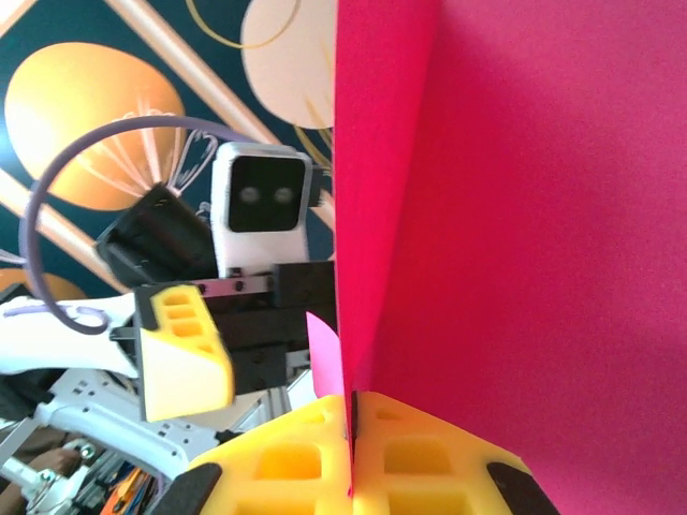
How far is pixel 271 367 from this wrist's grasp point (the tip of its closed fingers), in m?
0.146

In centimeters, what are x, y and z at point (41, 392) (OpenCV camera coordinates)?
(-31.9, 13.8, 44.4)

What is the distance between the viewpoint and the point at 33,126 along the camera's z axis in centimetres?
63.8

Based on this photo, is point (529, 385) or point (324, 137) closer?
point (529, 385)

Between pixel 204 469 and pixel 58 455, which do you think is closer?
pixel 204 469

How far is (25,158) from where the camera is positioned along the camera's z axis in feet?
2.126

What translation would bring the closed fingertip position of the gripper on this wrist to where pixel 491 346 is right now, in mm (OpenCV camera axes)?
(53, -3, 64)

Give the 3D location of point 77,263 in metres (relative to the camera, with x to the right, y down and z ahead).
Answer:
(-0.456, 0.002, 0.723)

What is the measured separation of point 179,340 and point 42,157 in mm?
673

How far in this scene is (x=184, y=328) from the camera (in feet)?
0.538

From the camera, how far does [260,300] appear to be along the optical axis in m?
0.240

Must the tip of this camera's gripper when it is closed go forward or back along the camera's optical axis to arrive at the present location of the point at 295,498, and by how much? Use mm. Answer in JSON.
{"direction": "back", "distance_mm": 36}

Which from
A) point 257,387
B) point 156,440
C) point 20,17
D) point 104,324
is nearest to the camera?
point 257,387

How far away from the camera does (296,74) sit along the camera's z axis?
2.444 feet

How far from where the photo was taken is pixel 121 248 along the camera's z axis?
0.242 m

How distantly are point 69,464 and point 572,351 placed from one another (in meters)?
1.603

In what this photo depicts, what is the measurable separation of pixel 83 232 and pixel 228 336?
0.620m

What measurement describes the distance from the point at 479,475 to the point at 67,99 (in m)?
0.779

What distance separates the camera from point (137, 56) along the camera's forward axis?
0.648 meters

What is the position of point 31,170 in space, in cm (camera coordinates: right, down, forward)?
(-48.6, -14.3, 65.4)

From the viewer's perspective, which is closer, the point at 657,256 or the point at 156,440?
the point at 657,256

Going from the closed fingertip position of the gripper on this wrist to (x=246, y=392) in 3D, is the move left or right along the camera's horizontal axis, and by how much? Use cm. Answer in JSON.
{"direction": "left", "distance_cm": 5.4}

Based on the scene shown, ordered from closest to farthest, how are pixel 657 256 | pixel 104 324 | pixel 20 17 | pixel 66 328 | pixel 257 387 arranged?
pixel 657 256
pixel 257 387
pixel 104 324
pixel 66 328
pixel 20 17

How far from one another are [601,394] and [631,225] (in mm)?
61

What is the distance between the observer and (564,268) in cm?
15.4

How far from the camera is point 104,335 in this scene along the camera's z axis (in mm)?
356

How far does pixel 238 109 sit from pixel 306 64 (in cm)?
14.5
